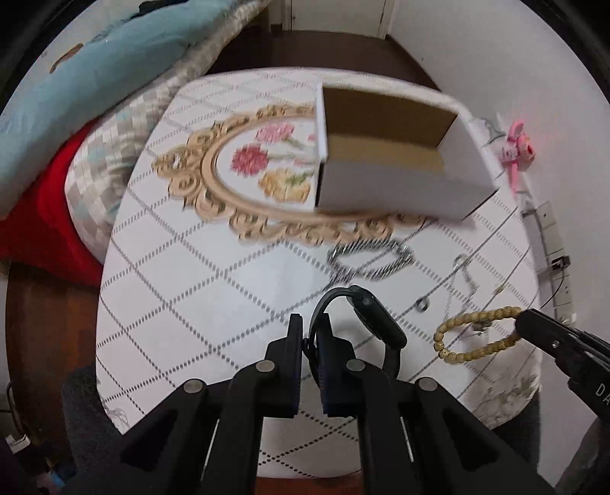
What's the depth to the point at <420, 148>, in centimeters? Roughly 25.7 centimeters.
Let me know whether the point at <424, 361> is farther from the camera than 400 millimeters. no
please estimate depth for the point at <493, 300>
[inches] I'd say 7.9 inches.
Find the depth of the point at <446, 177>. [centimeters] It's 16.3 centimeters away.
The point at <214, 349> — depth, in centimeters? Depth: 17.8 centimeters.
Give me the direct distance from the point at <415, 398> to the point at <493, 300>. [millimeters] roughly 222 millimeters
